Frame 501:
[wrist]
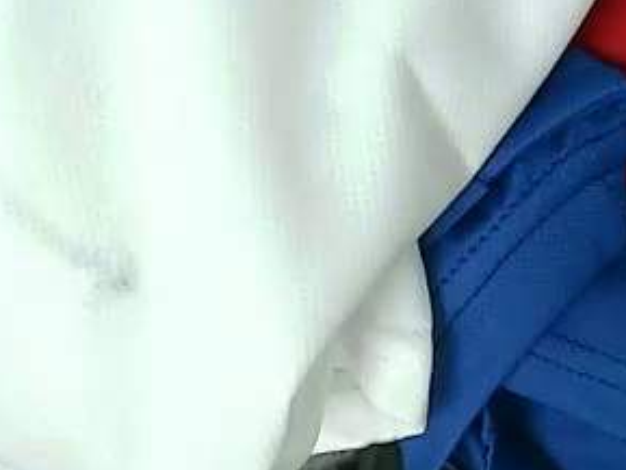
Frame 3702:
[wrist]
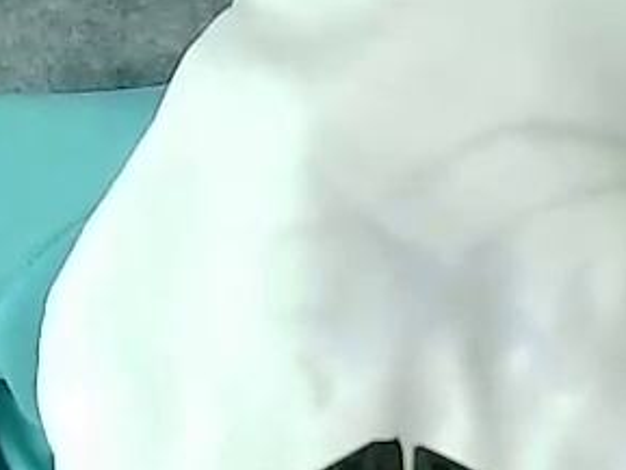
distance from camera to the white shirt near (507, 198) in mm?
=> 201
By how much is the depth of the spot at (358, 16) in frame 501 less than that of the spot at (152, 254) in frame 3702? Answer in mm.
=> 30
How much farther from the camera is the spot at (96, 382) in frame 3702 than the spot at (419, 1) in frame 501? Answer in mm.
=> 34
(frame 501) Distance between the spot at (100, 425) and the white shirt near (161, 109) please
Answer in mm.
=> 61
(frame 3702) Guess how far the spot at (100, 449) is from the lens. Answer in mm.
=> 225
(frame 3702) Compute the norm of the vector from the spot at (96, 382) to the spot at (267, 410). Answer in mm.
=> 47
